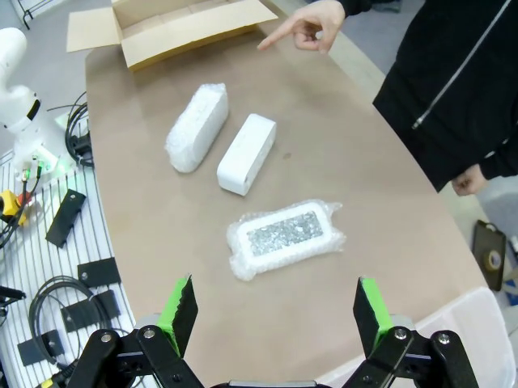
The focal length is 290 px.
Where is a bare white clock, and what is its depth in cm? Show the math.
Pixel: (247, 154)
Edges: (226, 190), (266, 118)
Size in pixels = sqrt((266 - 226)^2 + (190 - 118)^2) = 82 px
Physical size ≈ 14.0 cm
Distance from the camera = focal length * physical size / size in pixels = 290 * 14.0 / 82 = 49.5 cm
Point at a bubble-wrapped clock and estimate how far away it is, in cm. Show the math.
Pixel: (285, 234)
Edges: (233, 252), (331, 220)
Size in pixels = sqrt((331 - 233)^2 + (252 - 220)^2) = 103 px
Physical size ≈ 15.4 cm
Distance from the camera = focal length * physical size / size in pixels = 290 * 15.4 / 103 = 43.4 cm
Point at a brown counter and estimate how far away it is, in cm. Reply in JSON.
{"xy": [364, 162], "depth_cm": 53.7}
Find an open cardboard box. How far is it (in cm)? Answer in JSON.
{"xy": [187, 27], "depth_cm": 55.0}
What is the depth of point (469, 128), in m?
0.501
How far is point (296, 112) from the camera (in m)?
0.584
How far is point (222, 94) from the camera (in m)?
0.509
